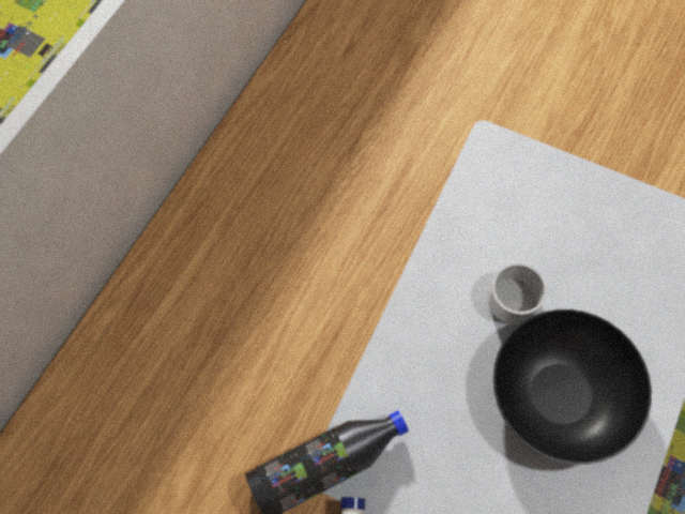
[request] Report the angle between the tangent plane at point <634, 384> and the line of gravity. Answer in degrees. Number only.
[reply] 31
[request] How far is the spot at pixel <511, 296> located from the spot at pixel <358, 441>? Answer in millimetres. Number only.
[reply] 297
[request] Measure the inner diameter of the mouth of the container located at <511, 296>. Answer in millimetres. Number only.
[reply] 64
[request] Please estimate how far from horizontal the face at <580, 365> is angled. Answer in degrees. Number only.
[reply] 10
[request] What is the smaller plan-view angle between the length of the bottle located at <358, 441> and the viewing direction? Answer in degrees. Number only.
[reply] 67
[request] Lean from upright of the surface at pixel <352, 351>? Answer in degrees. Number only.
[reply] 90
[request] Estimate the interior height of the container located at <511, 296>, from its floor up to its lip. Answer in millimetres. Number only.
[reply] 47
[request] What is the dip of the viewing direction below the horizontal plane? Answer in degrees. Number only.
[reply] 68
